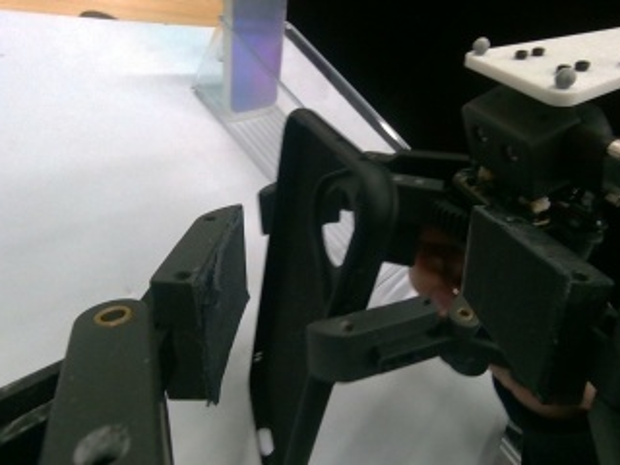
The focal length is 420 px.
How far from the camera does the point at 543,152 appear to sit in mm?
142

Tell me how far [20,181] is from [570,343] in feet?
0.911

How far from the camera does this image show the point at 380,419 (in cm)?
27.7

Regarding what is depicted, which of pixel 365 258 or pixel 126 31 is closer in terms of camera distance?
pixel 365 258

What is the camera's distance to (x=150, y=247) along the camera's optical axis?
0.262 meters

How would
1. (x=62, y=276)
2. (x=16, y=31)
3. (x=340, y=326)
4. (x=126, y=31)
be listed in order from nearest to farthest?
(x=340, y=326) → (x=62, y=276) → (x=16, y=31) → (x=126, y=31)

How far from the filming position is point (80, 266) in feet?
0.759

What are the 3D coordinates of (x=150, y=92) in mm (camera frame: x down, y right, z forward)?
(-118, -134, 351)

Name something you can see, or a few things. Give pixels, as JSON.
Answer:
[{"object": "phone case", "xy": [301, 291]}]

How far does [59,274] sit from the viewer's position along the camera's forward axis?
223 millimetres

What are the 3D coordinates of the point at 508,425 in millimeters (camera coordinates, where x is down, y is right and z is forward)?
(158, 162, 340)

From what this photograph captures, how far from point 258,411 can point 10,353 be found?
0.402ft

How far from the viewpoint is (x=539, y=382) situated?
0.248ft

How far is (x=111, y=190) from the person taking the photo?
0.272 metres

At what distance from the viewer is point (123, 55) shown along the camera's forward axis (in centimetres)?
36.2

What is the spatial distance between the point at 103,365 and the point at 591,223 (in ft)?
0.563

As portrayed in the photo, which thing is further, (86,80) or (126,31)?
(126,31)

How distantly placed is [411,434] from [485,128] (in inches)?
8.50
